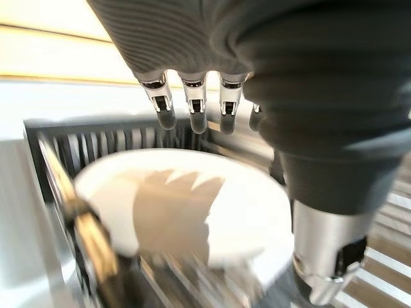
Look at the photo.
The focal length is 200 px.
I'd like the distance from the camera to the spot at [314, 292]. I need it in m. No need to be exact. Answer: 0.08 m
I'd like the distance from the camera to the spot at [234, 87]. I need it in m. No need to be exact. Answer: 0.14 m
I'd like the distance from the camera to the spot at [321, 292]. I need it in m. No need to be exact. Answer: 0.07 m
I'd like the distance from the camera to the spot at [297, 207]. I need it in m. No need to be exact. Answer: 0.07 m
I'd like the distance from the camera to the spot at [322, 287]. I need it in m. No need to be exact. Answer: 0.07 m
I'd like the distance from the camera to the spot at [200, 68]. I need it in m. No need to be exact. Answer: 0.08 m
